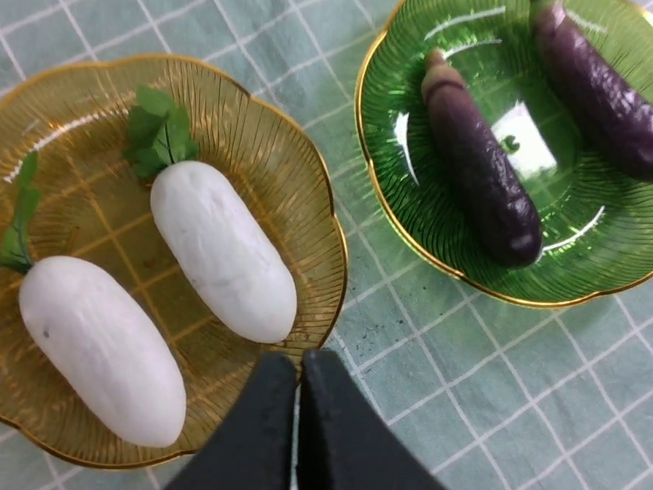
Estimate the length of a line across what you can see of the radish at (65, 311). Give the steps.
Real size ≈ 15.2 cm
Edges: (8, 228), (157, 447)
Size in the image = √((157 − 8)² + (447 − 228)²) = 265 px
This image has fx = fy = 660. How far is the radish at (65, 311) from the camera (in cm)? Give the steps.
Depth = focal length × real size / size in the image = 660 × 15.2 / 265 = 37.9 cm
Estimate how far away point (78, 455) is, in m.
0.374
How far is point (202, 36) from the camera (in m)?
0.468
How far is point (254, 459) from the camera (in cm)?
7.9
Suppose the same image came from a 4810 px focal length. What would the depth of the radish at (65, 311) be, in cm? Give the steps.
Depth = focal length × real size / size in the image = 4810 × 15.2 / 265 = 275.9 cm
